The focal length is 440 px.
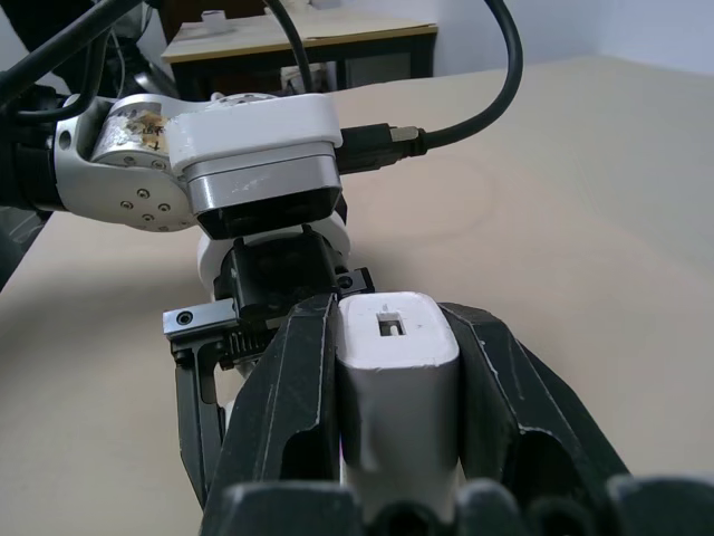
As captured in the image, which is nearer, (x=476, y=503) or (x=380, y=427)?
(x=476, y=503)

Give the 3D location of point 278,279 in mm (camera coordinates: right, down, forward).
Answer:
(-25, 4, 149)

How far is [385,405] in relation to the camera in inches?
2.88

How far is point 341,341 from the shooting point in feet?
0.26

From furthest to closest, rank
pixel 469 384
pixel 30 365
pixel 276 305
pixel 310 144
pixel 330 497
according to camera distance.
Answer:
1. pixel 30 365
2. pixel 276 305
3. pixel 310 144
4. pixel 469 384
5. pixel 330 497

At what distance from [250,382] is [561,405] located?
45 millimetres

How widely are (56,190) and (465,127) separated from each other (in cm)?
18.0

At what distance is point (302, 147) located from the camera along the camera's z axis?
4.39 inches

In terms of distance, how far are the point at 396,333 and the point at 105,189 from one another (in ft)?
0.56

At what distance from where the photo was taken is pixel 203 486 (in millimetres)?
120

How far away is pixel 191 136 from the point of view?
10.8 cm

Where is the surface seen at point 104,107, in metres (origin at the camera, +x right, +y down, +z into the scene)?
(-0.117, -0.075, 0.206)

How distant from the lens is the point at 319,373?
65 mm

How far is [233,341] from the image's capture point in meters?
0.15

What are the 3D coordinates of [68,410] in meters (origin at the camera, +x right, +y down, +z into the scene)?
(-0.124, 0.063, 0.190)

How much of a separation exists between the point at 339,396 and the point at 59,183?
0.18m

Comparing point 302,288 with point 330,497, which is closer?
point 330,497

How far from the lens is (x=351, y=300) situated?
0.302 feet

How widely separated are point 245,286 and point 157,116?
108mm

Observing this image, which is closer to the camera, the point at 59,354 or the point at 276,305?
the point at 276,305

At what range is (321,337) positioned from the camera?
7.3 centimetres

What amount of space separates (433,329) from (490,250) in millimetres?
197

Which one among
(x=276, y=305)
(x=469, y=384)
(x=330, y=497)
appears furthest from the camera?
(x=276, y=305)
